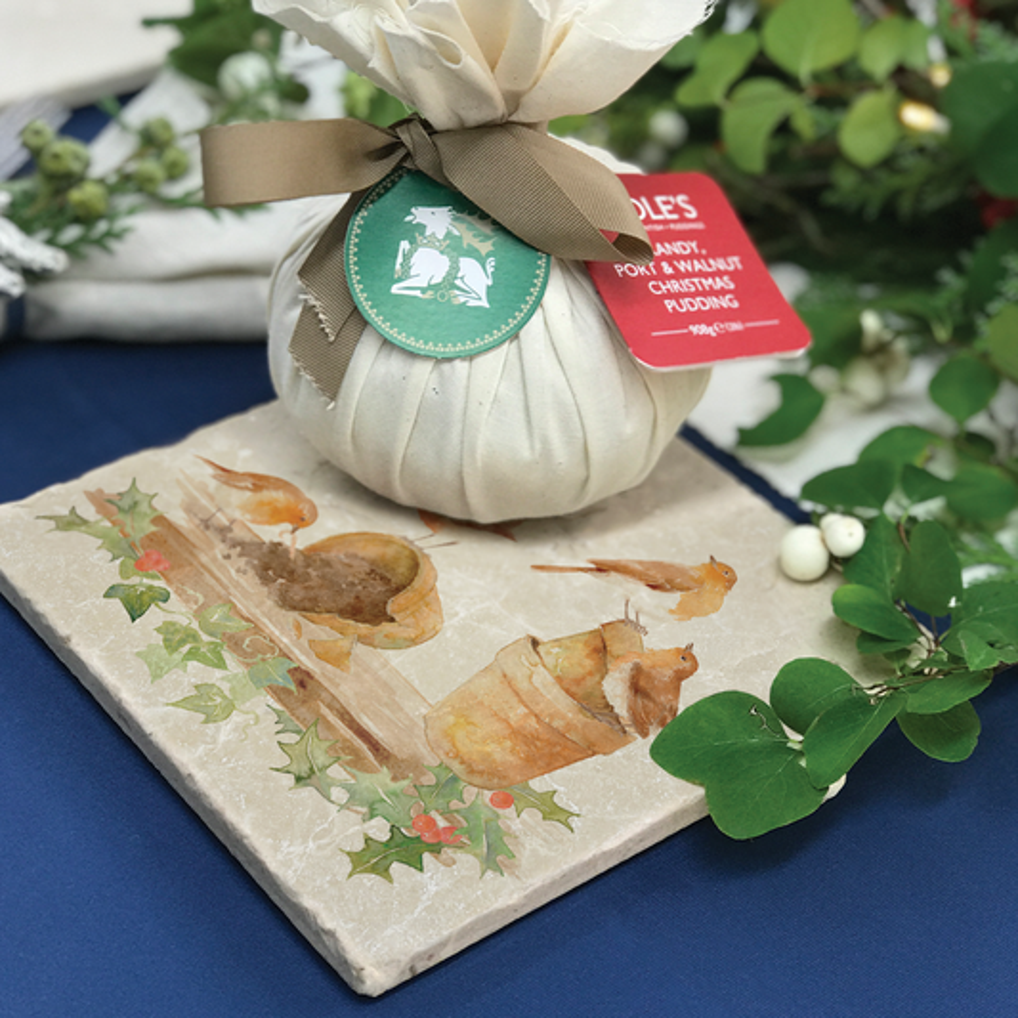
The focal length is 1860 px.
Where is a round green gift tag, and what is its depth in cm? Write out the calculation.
Position in the image: (438, 270)
Endpoints: (354, 216), (526, 321)
Span in pixels = sqrt((526 - 354)**2 + (321 - 216)**2) = 202 px
True span ~ 5.9 cm
Distance = focal length * true span / span in pixels = 1860 * 5.9 / 202 = 54.3 cm
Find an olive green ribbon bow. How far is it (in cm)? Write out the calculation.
Position in the image: (453, 159)
Endpoints: (212, 205), (625, 197)
Span in pixels = sqrt((625 - 212)**2 + (205 - 197)**2) = 413 px
True span ~ 12.1 cm
Distance = focal length * true span / span in pixels = 1860 * 12.1 / 413 = 54.5 cm
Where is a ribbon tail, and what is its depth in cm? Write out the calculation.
Position in the image: (327, 310)
Endpoints: (321, 392), (350, 195)
Span in pixels = sqrt((350 - 321)**2 + (392 - 195)**2) = 199 px
True span ~ 5.9 cm
Distance = focal length * true span / span in pixels = 1860 * 5.9 / 199 = 55.1 cm
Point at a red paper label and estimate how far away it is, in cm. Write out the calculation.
Position in the image: (696, 281)
Endpoints: (623, 174), (747, 356)
Span in pixels = sqrt((747 - 623)**2 + (356 - 174)**2) = 220 px
True span ~ 6.7 cm
Distance = focal length * true span / span in pixels = 1860 * 6.7 / 220 = 56.6 cm
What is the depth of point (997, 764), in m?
0.557
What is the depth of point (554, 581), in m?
0.577
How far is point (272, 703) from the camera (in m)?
0.528
